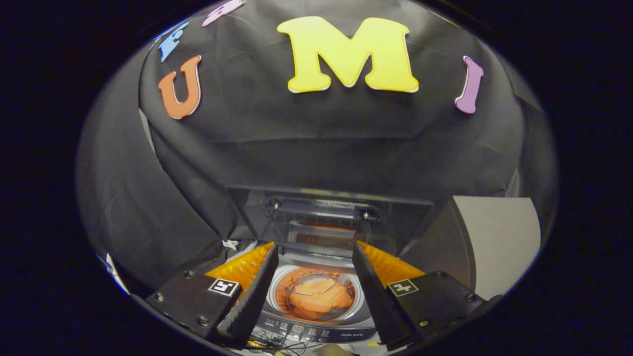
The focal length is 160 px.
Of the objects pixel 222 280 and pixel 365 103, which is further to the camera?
pixel 365 103

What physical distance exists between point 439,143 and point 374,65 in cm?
38.6

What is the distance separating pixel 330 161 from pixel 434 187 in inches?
19.00

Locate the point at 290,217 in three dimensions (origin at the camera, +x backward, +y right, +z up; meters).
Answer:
(-0.288, -0.047, -0.082)

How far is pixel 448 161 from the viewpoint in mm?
487

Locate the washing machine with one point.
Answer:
[314, 321]

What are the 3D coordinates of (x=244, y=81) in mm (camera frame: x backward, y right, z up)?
(-381, -225, 345)

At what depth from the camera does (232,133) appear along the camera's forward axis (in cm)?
53.5

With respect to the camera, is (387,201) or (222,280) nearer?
(222,280)

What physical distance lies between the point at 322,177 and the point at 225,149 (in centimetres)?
42.7

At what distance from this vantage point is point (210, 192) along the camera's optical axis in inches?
32.27

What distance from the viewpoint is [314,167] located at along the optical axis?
605 mm

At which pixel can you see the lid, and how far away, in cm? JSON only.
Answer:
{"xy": [322, 225], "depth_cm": 28.3}

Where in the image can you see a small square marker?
(223, 287)

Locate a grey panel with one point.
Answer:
(496, 240)

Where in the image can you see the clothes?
(318, 297)

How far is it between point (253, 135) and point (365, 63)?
0.451 meters

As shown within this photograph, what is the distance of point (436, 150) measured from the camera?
47.7cm

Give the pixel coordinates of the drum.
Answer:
(281, 295)

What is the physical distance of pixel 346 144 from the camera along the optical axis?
1.710 feet

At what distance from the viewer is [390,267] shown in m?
0.090

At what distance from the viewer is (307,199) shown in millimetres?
256
